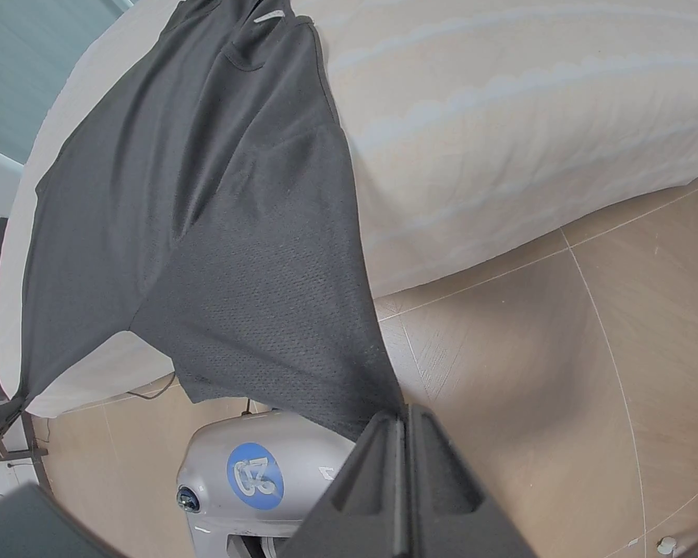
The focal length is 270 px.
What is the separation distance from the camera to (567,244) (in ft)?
1.522

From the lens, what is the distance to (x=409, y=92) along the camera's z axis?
0.493 feet

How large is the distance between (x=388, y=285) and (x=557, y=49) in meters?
0.261

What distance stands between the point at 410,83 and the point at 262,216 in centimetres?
13.0

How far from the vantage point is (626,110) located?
118mm

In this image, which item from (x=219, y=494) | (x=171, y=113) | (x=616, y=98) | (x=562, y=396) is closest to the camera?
(x=616, y=98)

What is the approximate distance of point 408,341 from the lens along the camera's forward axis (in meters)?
0.525

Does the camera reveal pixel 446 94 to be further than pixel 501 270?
No

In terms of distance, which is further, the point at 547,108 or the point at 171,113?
the point at 171,113

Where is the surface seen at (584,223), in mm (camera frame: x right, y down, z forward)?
(521, -124, 455)

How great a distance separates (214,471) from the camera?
34.6cm

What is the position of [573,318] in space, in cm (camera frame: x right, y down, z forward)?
(45.5, 8.7, 43.4)

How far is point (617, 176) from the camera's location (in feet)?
0.581

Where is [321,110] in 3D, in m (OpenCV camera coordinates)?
(-0.021, -0.109, 0.161)

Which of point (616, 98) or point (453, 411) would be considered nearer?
point (616, 98)

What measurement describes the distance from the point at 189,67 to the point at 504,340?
65.8 centimetres

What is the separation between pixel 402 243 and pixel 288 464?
1.035ft

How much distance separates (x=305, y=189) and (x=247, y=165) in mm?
56

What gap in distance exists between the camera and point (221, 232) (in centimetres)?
17.4

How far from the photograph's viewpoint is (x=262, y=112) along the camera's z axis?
0.555ft

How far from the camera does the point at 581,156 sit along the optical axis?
0.150 meters

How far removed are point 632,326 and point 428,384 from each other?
18.38 inches

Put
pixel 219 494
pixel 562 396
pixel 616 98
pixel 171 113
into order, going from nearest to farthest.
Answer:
pixel 616 98 → pixel 171 113 → pixel 219 494 → pixel 562 396
